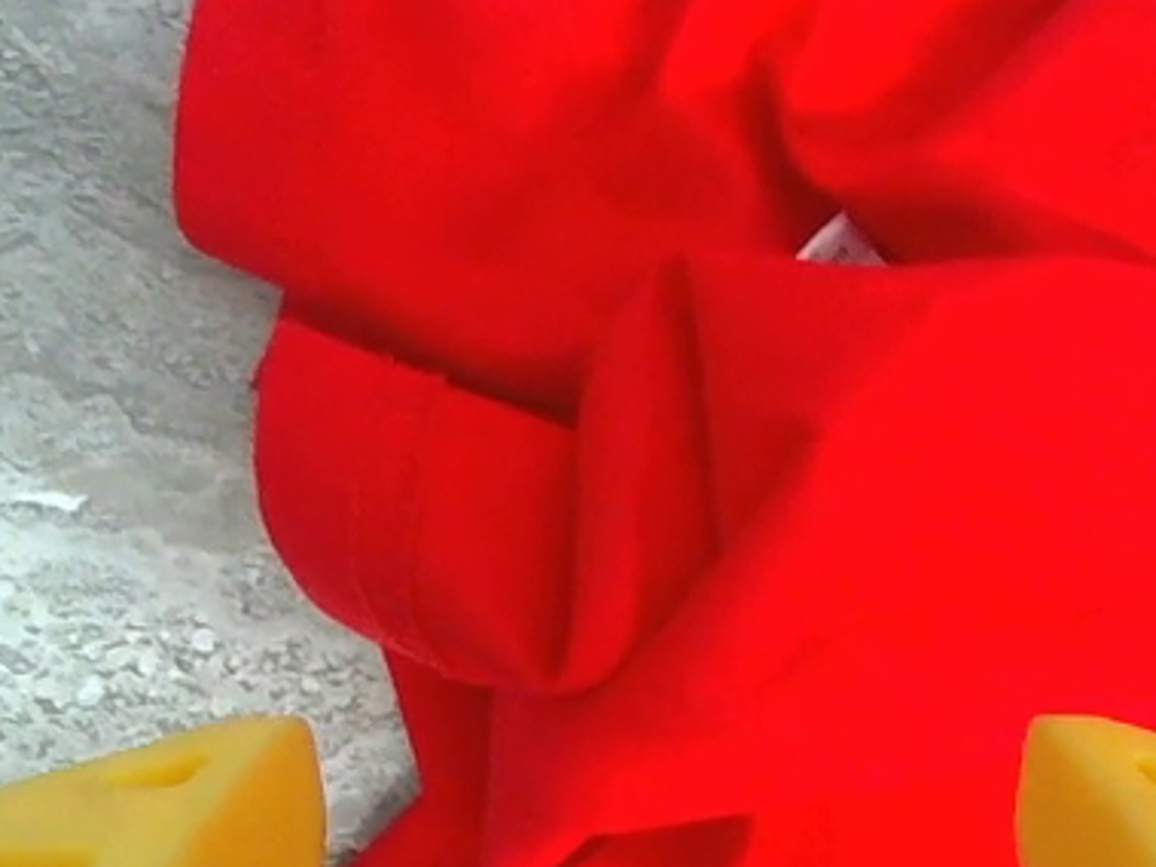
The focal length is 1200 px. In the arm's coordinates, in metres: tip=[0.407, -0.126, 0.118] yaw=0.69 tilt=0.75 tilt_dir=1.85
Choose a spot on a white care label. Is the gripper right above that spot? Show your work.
White care label: at (837, 227)
Where the gripper would land: (449, 702)
Offset right in the image ≈ 0.061 m
Offset up in the image ≈ 0.078 m
Image right, in the arm's axes = (cos(yaw), sin(yaw)) = (cos(0.69), sin(0.69)) = (0.771, 0.637)
Image up, in the arm's axes = (-sin(yaw), cos(yaw)) = (-0.637, 0.771)
Move = offset right × image right + offset up × image up = 0.061 × (0.771, 0.637) + 0.078 × (-0.637, 0.771) = (-0.003, 0.099) m
New position = tip + move = (0.407, -0.126) + (-0.003, 0.099) = (0.404, -0.027) m
Distance to move = √((-0.003)² + 0.099²) = 0.099 m
Lined up (within 0.02 m)? 0.099 ≥ 0.02, so no
